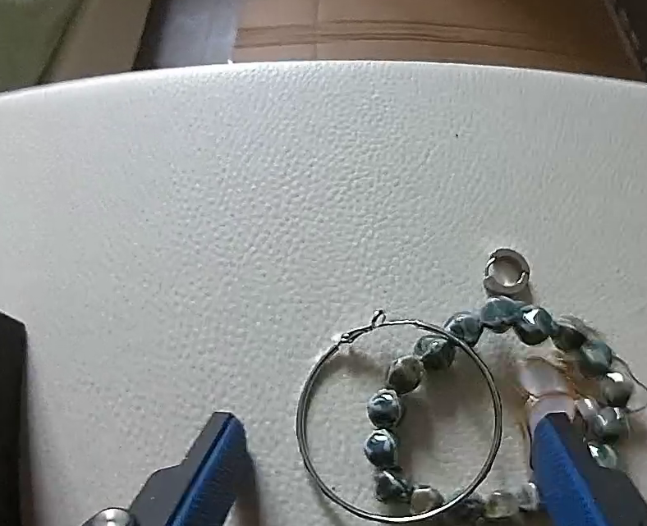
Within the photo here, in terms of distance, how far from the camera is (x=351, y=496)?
0.12m

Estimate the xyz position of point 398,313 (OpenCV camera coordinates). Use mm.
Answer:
(19, 13, 130)

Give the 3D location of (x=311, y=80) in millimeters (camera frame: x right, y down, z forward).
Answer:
(-5, -59, 156)

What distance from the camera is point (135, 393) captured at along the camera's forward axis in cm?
12.5

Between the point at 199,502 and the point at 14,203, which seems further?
the point at 14,203

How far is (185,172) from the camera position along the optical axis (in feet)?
0.48

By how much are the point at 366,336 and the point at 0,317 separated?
10.1cm

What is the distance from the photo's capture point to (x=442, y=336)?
0.407 feet

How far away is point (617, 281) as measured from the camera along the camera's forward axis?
0.13 meters

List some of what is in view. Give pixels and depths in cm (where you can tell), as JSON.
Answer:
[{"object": "small silver hoop", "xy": [504, 271]}, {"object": "large thin hoop earring", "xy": [318, 374]}, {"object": "blue-green bead bracelet", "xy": [431, 359]}, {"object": "white table", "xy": [219, 209], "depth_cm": 14.1}]

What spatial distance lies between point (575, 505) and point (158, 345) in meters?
0.11

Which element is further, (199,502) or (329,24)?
(329,24)

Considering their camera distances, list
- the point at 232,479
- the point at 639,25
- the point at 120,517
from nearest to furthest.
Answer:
the point at 120,517
the point at 232,479
the point at 639,25

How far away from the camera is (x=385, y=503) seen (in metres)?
0.11

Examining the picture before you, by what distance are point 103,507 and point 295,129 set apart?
0.398ft

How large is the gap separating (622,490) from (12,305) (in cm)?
16.3

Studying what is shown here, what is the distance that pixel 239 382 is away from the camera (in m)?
0.12

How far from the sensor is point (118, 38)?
533mm
